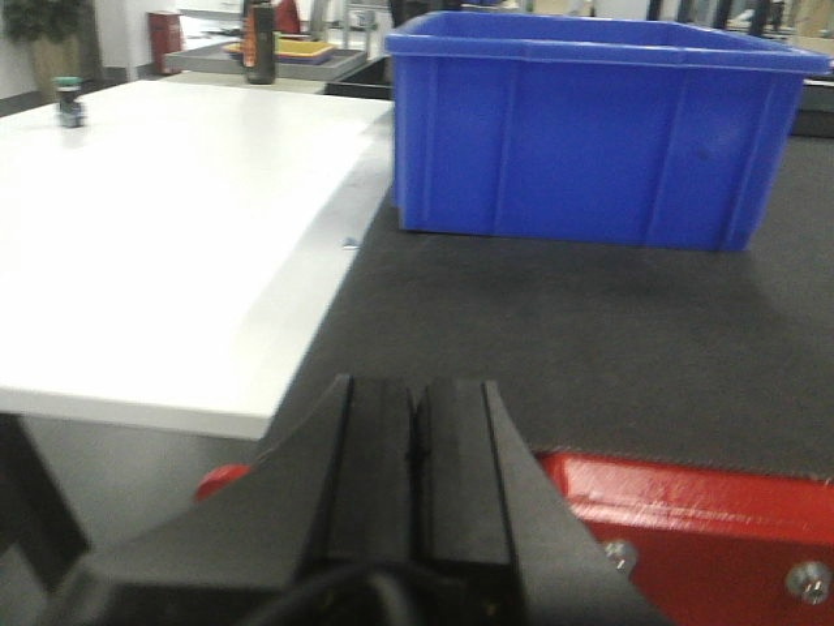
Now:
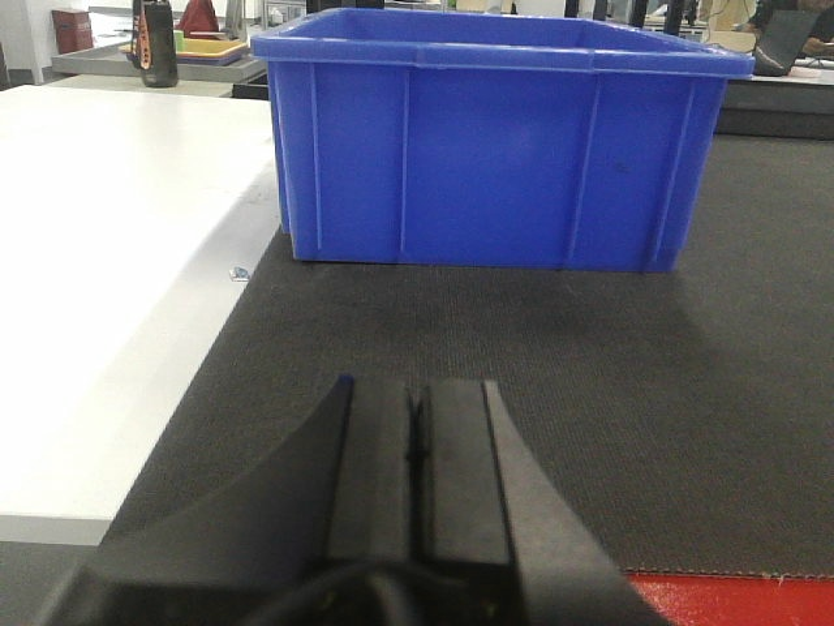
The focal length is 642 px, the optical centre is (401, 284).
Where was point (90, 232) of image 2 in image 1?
[222, 204]
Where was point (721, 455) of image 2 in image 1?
[782, 393]
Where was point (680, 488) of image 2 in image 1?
[745, 413]
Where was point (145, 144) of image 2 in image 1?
[255, 132]
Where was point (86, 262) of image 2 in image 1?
[223, 227]
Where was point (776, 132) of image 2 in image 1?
out of view
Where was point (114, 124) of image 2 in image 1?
[226, 115]
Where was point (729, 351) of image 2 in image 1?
[795, 318]
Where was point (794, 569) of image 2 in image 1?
out of view
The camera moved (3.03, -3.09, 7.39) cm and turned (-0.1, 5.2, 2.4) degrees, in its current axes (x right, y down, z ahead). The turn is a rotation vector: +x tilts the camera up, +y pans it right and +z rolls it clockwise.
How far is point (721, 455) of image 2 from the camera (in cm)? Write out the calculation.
In image 1: (782, 393)
Lens distortion: small
Corrected for the turn = (782, 393) rotated by (0.1, -5.2, -2.4) degrees = (711, 373)
Shift in y = 373 - 455 = -82 px
Pixels from centre = 373 - 284 = 89 px
Depth = (focal length × move down - pixels from centre × move ahead) / shift = (642 × (-3.09) - 89 × 7.39) / (-82) = (-1983.78 - 657.71) / (-82) = -2641.49 / (-82) = 32.2 cm
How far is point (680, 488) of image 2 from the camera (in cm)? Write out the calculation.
In image 1: (745, 413)
Lens distortion: small
Corrected for the turn = (745, 413) rotated by (0.1, -5.2, -2.4) degrees = (678, 394)
Shift in y = 394 - 488 = -94 px
Pixels from centre = 394 - 284 = 110 px
Depth = (focal length × move down - pixels from centre × move ahead) / shift = (642 × (-3.09) - 110 × 7.39) / (-94) = (-1983.78 - 812.9) / (-94) = -2796.68 / (-94) = 29.8 cm
